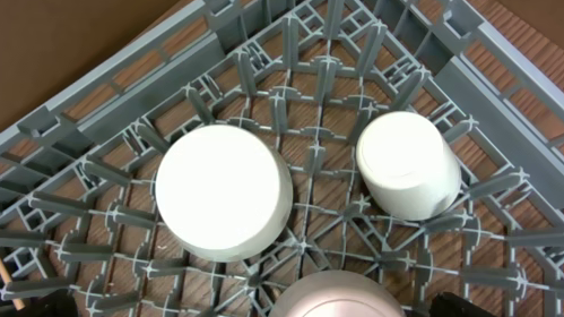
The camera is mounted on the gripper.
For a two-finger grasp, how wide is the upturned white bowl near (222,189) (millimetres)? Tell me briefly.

Looks like 112 mm.

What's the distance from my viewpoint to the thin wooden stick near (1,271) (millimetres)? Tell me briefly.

Close to 363 mm.

